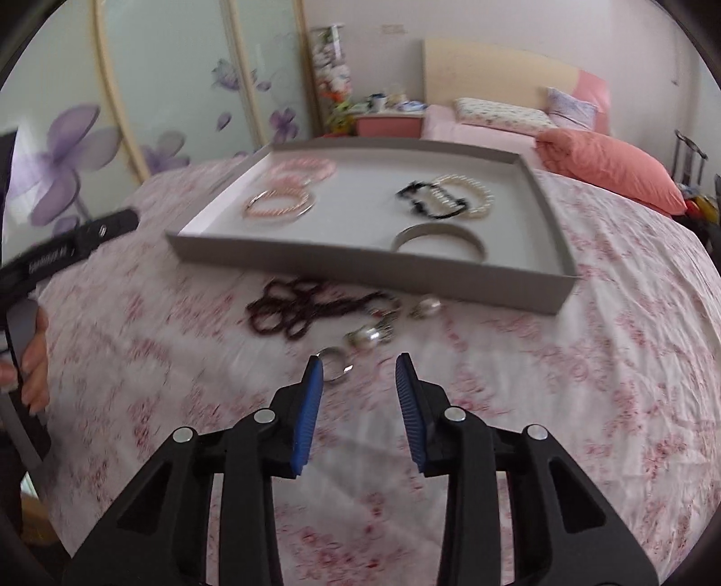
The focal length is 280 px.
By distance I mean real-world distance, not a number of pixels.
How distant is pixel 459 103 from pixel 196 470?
198.1 centimetres

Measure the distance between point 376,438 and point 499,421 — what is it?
0.062m

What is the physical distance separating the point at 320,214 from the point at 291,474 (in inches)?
8.64

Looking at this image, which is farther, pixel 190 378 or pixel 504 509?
pixel 190 378

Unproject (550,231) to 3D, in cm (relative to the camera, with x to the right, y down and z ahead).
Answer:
(14.8, -4.7, 17.5)

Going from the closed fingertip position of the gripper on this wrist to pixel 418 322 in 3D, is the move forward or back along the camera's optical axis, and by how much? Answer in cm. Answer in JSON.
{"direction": "forward", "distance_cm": 3.1}

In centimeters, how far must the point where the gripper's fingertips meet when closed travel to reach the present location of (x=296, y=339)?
5.0

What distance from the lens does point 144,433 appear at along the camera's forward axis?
0.119 m

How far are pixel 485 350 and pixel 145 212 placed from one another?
0.492 metres

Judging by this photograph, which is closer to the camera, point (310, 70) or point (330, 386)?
point (330, 386)

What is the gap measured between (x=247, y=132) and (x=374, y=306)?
5.145 ft

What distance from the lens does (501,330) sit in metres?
0.150

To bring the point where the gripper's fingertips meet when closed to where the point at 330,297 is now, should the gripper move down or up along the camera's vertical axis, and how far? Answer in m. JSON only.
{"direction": "up", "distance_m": 0.033}

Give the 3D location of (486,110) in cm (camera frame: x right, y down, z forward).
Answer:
(76.8, -110.5, 129.6)

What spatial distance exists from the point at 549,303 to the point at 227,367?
20.0cm

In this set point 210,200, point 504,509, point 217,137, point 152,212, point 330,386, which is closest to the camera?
point 504,509

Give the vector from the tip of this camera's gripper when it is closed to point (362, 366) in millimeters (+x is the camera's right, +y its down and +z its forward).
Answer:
(0, 3, 16)

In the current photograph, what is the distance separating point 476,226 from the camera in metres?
0.214

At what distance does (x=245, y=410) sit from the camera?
0.430ft

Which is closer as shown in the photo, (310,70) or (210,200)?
(210,200)

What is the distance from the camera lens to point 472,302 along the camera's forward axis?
0.165 m

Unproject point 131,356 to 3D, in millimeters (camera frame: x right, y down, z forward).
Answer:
(-179, 50, 158)

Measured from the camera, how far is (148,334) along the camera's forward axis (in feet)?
0.565

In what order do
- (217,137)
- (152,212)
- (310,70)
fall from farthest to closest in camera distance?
(310,70) > (217,137) > (152,212)

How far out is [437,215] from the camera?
0.216m

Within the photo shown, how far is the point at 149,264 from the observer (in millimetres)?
236

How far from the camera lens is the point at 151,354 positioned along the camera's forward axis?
15.9cm
